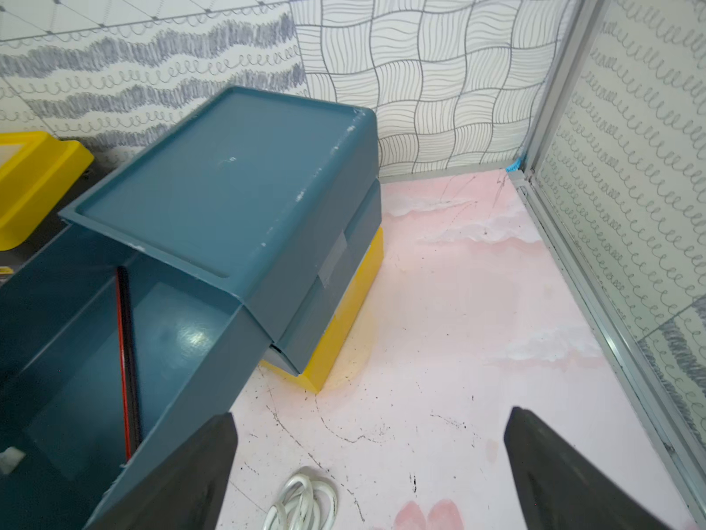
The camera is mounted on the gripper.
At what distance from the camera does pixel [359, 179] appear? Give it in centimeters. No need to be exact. 28 centimetres
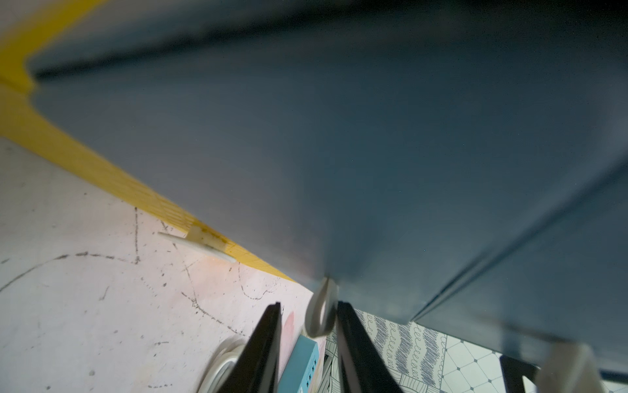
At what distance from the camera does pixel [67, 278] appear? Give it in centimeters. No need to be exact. 10 centimetres
